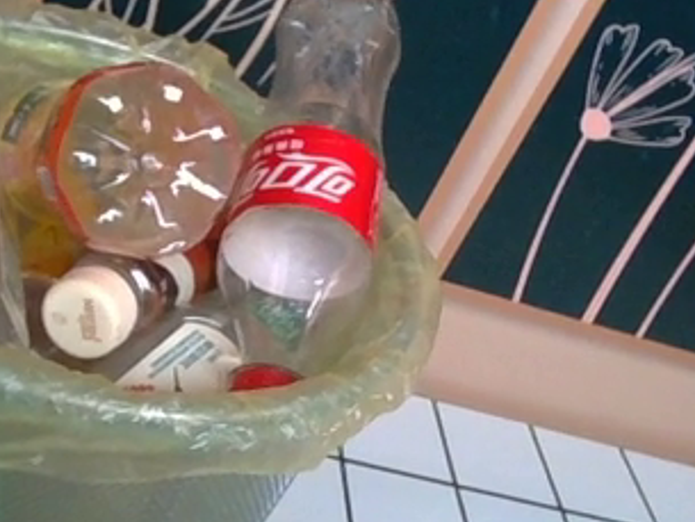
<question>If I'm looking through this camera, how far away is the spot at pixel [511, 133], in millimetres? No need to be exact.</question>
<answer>673</answer>
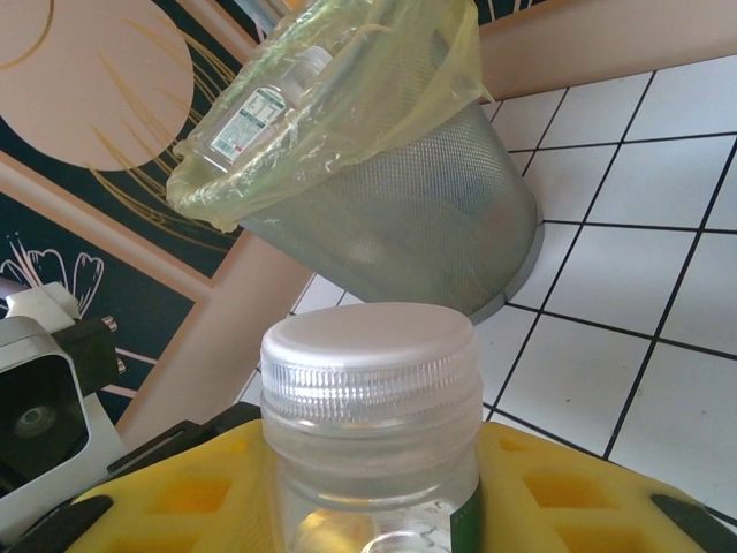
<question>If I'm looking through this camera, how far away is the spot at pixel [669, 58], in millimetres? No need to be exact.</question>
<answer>465</answer>
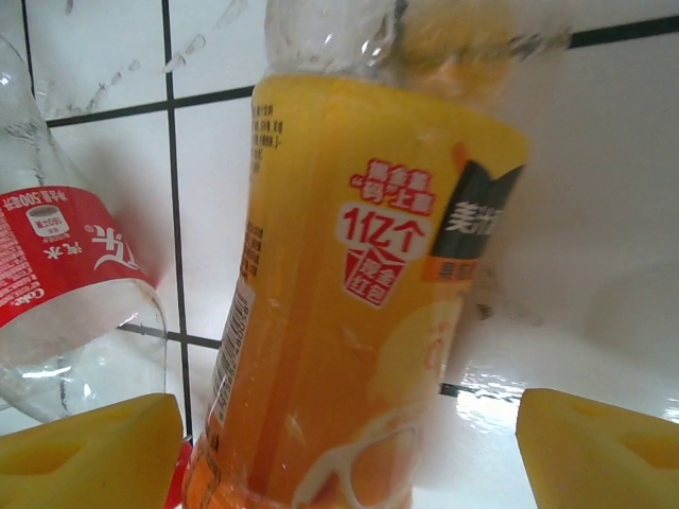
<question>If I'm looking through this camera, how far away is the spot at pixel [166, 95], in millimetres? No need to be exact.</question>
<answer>172</answer>
